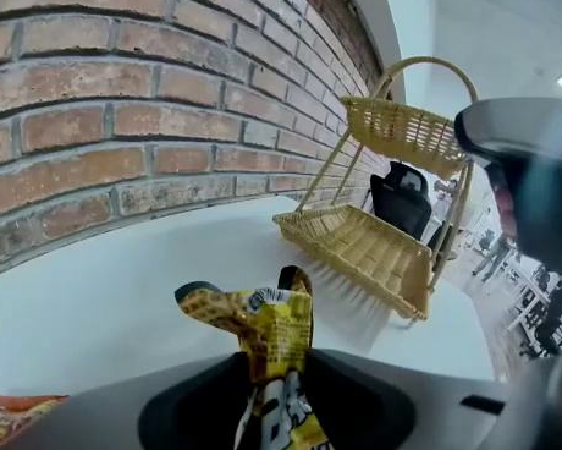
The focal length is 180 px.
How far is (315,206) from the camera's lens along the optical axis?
86.5cm

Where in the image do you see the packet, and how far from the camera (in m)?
[280,362], 0.082 m

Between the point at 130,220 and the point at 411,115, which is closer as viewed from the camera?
the point at 411,115

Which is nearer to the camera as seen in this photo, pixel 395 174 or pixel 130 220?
pixel 130 220

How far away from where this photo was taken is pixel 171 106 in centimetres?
24.1

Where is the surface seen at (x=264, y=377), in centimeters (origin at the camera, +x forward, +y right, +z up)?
(7.7, -0.8, -8.1)

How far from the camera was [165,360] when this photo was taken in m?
0.104

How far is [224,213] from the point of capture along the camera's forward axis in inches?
14.52

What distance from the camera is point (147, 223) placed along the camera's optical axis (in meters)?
0.271

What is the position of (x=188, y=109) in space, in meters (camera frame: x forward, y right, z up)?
(0.264, -0.144, 0.192)

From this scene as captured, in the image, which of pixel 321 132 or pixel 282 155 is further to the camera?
pixel 321 132

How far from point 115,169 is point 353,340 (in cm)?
37.5

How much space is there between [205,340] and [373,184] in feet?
4.297

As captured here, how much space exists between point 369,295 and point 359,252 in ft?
0.289

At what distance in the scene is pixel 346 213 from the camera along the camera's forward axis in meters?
0.419

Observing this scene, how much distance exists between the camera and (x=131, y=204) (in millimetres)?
244

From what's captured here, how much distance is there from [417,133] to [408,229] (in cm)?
101.9

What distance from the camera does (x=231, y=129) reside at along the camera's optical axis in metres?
0.348
